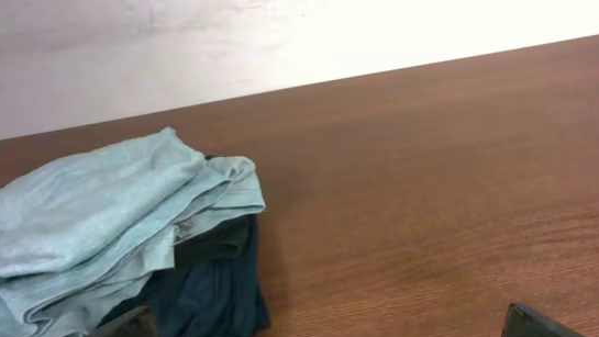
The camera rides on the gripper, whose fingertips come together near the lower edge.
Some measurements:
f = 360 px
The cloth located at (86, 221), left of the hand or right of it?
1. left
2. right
1
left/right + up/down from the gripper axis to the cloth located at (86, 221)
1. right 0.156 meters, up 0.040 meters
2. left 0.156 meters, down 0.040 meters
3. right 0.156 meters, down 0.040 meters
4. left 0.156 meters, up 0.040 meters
2
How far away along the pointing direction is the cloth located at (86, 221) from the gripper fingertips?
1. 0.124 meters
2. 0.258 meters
1
